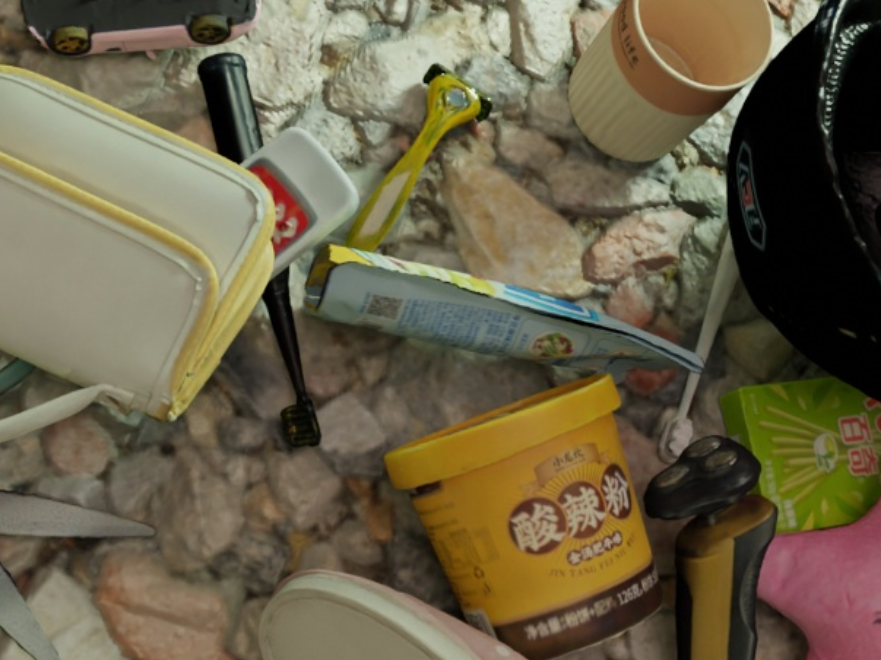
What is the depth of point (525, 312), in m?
0.656
